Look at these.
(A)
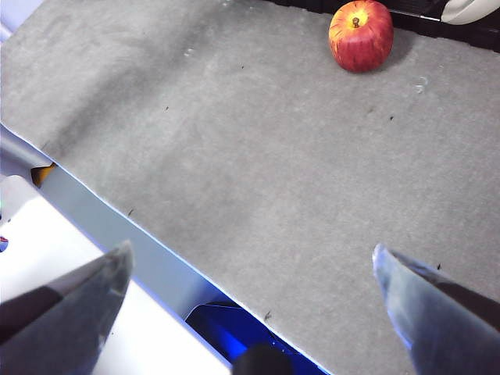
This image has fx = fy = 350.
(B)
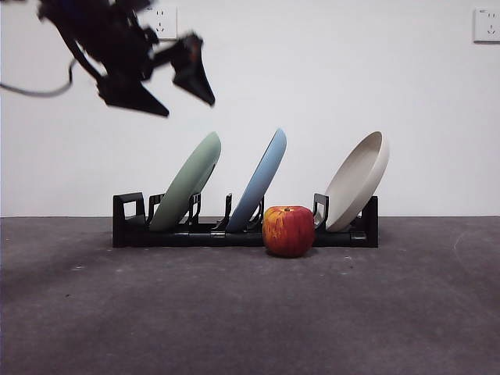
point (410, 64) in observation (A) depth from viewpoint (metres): 0.40
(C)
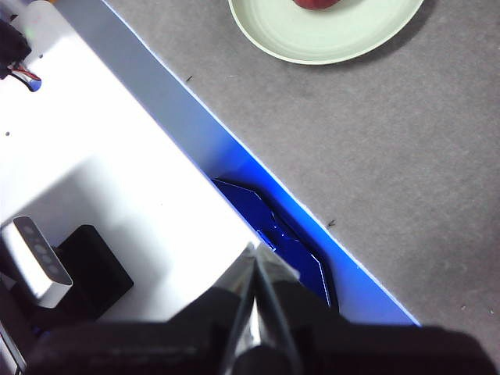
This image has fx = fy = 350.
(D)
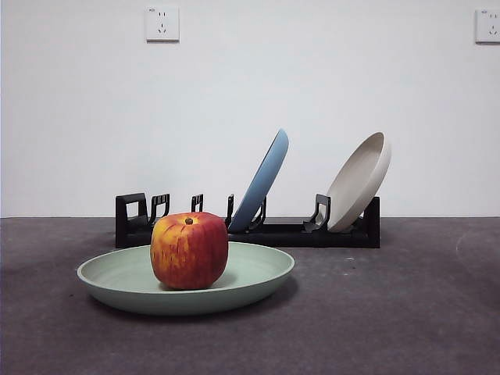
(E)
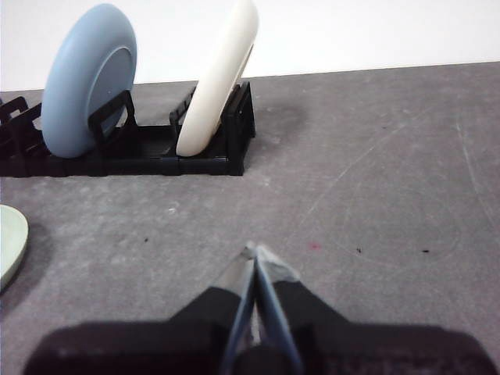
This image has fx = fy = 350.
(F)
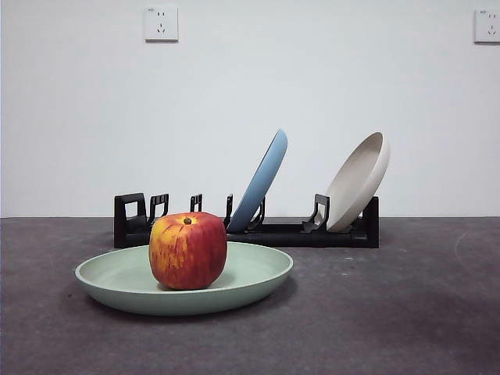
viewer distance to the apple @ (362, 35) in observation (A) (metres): 0.37
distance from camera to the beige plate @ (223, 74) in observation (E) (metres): 0.33
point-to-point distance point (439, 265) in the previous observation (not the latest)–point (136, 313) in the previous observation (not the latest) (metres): 0.23
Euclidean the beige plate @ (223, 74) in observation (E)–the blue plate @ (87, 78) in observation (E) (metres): 0.15
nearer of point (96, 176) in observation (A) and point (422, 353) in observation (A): point (422, 353) in observation (A)
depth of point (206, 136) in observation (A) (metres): 0.45
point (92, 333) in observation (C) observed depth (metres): 0.06
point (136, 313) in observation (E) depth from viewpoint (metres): 0.26
